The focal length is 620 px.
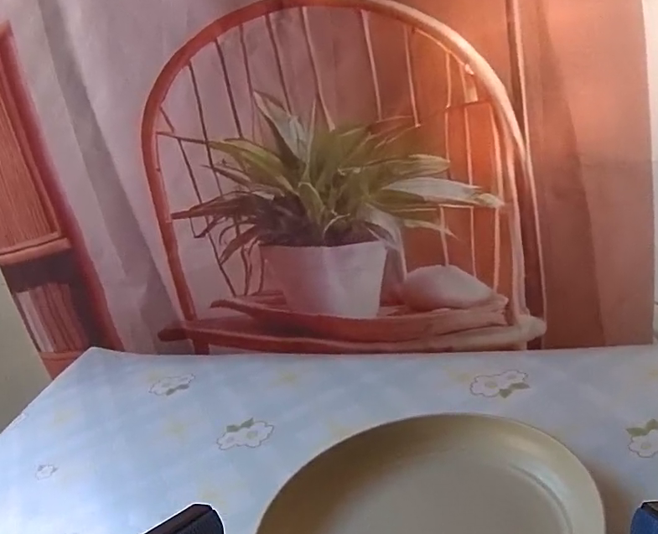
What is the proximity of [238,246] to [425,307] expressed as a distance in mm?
214

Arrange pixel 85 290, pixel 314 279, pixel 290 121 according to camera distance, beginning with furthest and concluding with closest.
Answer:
pixel 85 290
pixel 314 279
pixel 290 121

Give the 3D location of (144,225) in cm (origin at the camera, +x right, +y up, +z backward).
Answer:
(-21.7, 5.3, -71.7)

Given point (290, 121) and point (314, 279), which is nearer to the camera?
point (290, 121)

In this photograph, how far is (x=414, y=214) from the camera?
0.587 m

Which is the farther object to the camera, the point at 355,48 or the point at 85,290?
the point at 85,290

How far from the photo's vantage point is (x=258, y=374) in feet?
1.857

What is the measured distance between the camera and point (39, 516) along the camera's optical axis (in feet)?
1.447

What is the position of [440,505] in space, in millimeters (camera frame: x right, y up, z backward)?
(65, -142, -350)

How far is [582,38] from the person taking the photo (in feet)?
1.536

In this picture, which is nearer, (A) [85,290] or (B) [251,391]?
(B) [251,391]

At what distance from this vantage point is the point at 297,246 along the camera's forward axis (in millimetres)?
652

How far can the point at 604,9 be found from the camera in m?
0.450

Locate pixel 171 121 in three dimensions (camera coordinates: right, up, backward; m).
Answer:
(-0.168, 0.155, -0.638)

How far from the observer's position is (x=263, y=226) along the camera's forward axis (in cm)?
65.7

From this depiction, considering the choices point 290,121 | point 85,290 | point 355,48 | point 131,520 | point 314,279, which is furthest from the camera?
point 85,290

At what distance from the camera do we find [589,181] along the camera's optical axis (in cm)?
52.3

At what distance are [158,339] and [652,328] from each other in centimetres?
58.6

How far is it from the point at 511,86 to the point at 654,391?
278 millimetres

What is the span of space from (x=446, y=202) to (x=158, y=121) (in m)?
0.314

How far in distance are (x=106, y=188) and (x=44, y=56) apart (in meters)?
0.179

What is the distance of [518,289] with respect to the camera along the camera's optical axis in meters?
0.586

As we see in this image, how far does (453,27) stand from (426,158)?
0.124m
